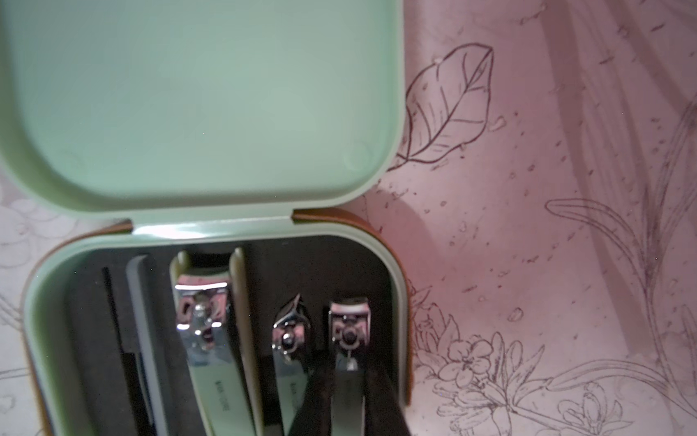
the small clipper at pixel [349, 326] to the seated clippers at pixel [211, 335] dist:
39 millimeters.
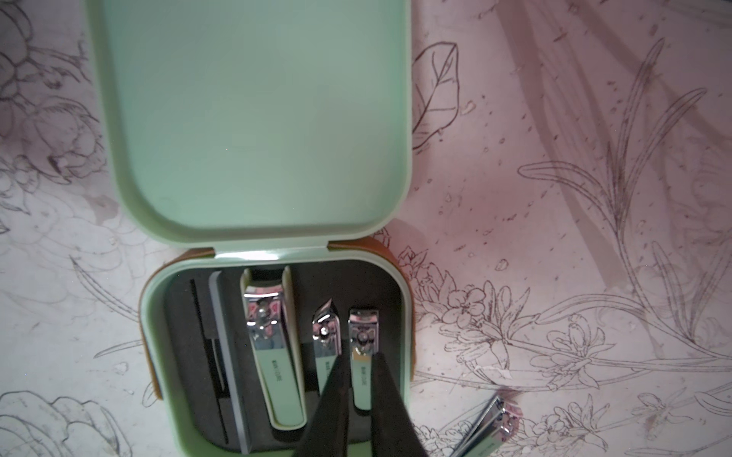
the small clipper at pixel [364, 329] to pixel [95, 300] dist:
123 millimeters.
